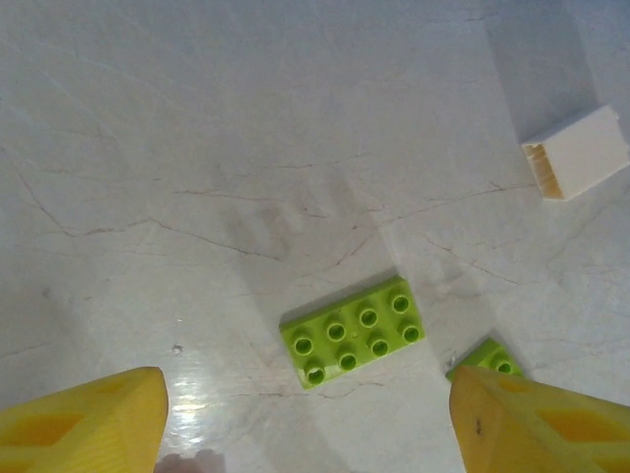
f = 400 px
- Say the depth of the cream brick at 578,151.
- 7.4in
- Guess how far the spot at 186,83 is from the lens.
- 6.6in
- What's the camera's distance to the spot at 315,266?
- 7.4in
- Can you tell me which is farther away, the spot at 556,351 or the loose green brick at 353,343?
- the spot at 556,351
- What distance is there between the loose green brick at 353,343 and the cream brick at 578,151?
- 5.4in
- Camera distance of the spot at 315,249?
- 7.4in
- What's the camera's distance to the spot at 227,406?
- 7.5in
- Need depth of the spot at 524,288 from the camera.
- 8.3in
